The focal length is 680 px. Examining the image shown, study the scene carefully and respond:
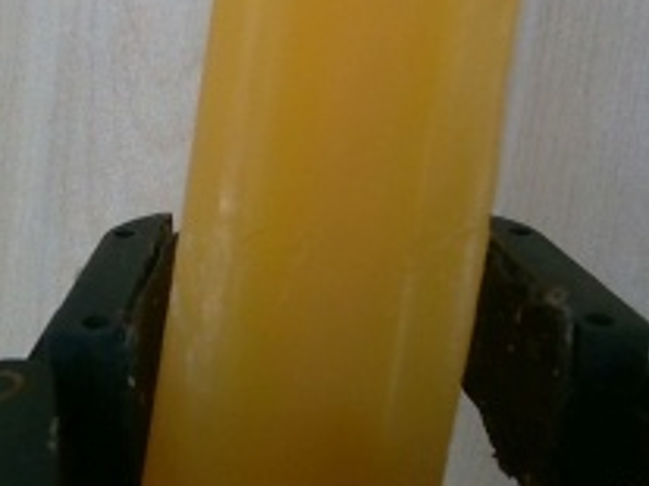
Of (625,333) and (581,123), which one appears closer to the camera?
(625,333)

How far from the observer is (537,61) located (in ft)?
0.43

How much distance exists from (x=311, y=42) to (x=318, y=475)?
0.04 meters

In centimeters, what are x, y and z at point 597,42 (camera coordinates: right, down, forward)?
(5.1, -3.8, 13.2)

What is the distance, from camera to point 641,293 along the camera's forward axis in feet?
0.44

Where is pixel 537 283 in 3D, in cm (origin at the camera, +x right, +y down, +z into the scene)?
(2.4, 0.5, 8.1)

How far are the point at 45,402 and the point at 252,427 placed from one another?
0.02m

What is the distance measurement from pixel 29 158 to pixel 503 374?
9.6 cm

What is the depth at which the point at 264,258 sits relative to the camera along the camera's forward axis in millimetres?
60

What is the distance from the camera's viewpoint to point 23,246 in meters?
0.13

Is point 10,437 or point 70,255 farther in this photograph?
point 70,255

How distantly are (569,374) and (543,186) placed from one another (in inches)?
2.64

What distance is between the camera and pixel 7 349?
131mm

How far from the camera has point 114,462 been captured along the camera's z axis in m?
0.07

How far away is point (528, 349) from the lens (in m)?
0.08

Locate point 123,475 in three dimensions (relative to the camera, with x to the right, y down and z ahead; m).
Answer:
(-0.021, 0.024, 0.070)

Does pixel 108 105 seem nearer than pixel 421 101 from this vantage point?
No

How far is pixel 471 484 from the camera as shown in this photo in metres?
0.14

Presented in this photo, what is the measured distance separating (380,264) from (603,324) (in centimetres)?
2.8

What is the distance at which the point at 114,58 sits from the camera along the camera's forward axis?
0.13m
